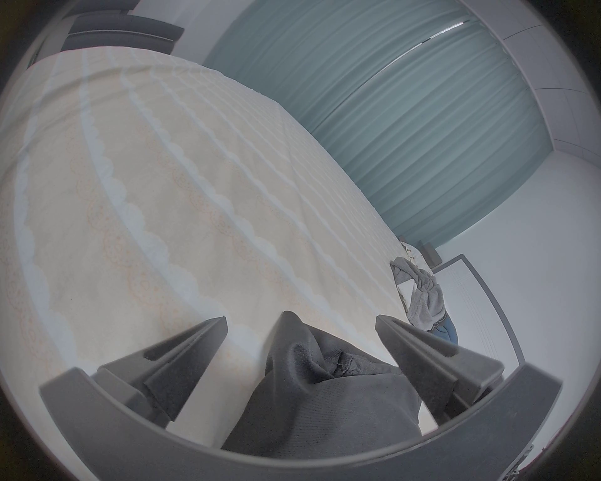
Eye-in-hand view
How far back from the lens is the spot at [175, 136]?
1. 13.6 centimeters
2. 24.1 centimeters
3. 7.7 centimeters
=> 1
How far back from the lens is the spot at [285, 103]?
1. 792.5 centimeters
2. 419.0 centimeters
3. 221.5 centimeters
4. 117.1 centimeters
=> 4
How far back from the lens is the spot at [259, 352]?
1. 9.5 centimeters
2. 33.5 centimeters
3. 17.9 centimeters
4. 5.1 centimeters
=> 1
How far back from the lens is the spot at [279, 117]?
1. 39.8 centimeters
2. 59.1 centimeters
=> 2
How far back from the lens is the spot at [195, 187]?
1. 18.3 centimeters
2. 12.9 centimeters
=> 2
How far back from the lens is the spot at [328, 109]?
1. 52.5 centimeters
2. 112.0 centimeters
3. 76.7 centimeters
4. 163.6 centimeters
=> 2
